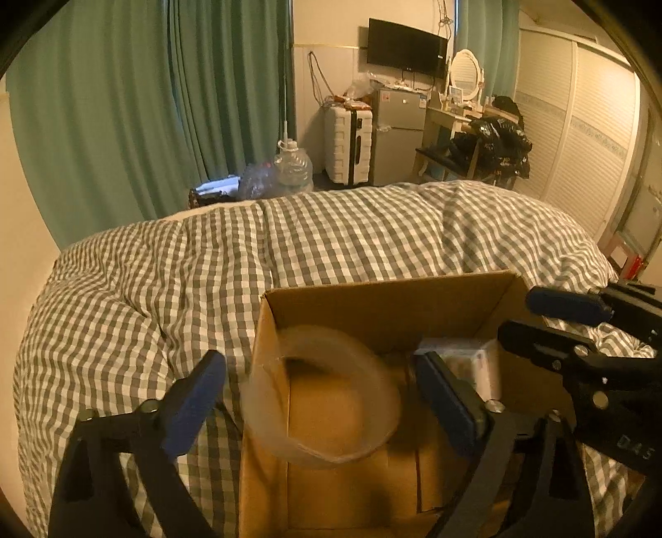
Looking at this photo, is the checked duvet at [165, 282] farther from the camera than the blurred tape roll at [323, 393]?
A. No
B. Yes

B. Yes

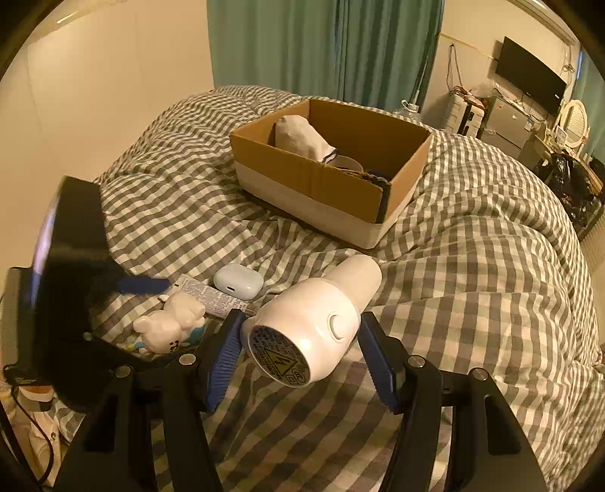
Looking at this photo, is the white hair dryer at [314, 321] farther from the camera than the surface at [358, 165]?
A. Yes
B. No

B. No

